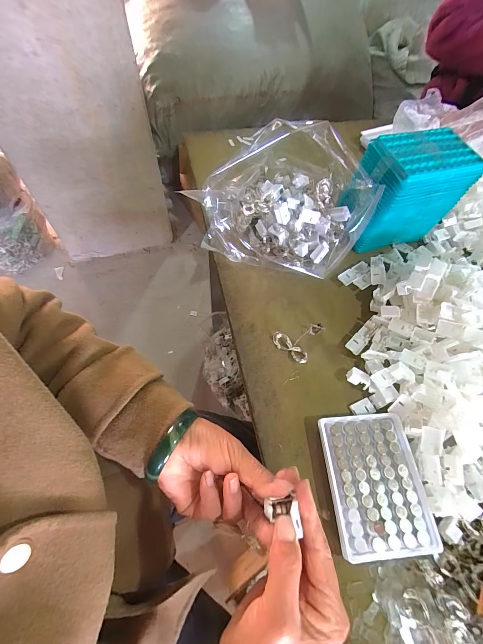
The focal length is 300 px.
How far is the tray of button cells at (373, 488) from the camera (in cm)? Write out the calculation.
Opposite edges: (368, 414), (395, 559)
Physical size ≈ 15.4 cm
Size in the image = √((395 − 368)² + (559 − 414)²) = 147 px
Depth = focal length × physical size / size in the image = 300 × 15.4 / 147 = 31.4 cm
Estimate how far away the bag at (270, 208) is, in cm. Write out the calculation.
Opposite edges: (180, 192), (383, 192)
Physical size ≈ 29.2 cm
Size in the image = 383 − 180 = 203 px
Depth = focal length × physical size / size in the image = 300 × 29.2 / 203 = 43.2 cm
